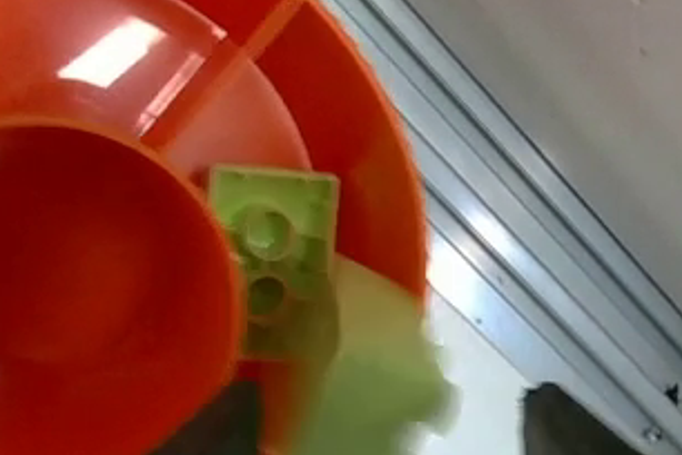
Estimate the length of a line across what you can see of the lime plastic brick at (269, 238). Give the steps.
Physical span ≈ 4.3 cm
Edges: (260, 358), (275, 169)
Span in pixels = √((275 − 260)² + (358 − 169)²) = 190 px
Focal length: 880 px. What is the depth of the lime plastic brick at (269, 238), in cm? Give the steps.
Distance = focal length × physical span ÷ span in pixels = 880 × 4.3 ÷ 190 = 19.9 cm
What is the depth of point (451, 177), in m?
0.324
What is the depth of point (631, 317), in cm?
36.8
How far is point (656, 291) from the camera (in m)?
0.381
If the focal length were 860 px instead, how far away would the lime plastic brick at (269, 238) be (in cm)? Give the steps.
Distance = focal length × physical span ÷ span in pixels = 860 × 4.3 ÷ 190 = 19.5 cm
